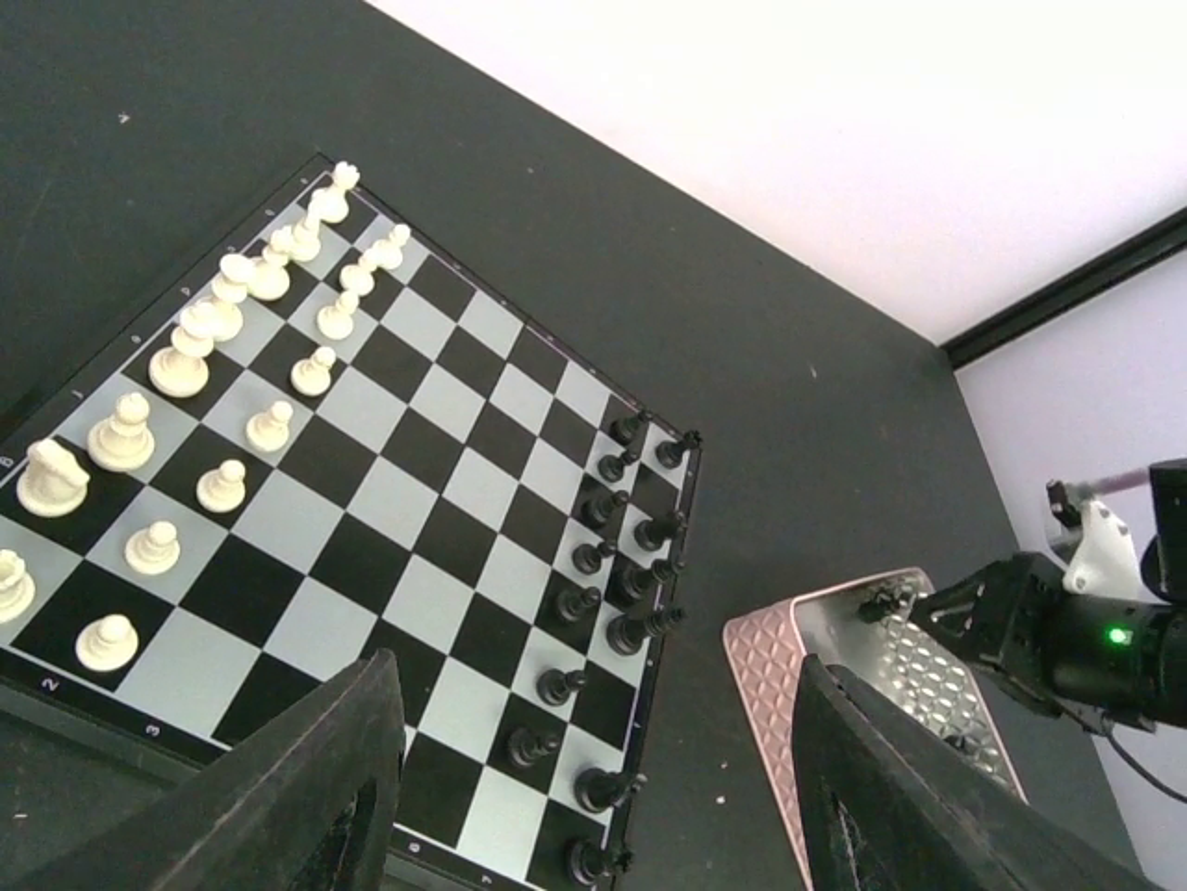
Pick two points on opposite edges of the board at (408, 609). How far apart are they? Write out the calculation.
True size ~ 26.3 cm
Edge pixels: (90, 360), (613, 769)
Size in the image = sqrt((613 - 90)**2 + (769 - 360)**2) = 664 px
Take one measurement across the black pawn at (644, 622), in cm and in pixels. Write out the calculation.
True size ~ 3.2 cm
Edge pixels: (610, 646), (666, 608)
Size in the image = sqrt((666 - 610)**2 + (646 - 608)**2) = 68 px
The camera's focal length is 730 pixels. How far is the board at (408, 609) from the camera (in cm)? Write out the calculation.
Depth = focal length * true size / size in the image = 730 * 26.3 / 664 = 28.9 cm
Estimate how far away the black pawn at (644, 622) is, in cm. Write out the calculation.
Depth = focal length * true size / size in the image = 730 * 3.2 / 68 = 34.4 cm
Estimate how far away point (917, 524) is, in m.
0.63
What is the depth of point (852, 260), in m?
0.77
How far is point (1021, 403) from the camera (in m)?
0.84
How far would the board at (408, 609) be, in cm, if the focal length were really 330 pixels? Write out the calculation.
Depth = focal length * true size / size in the image = 330 * 26.3 / 664 = 13.1 cm
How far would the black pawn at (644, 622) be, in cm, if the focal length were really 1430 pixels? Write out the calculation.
Depth = focal length * true size / size in the image = 1430 * 3.2 / 68 = 67.3 cm
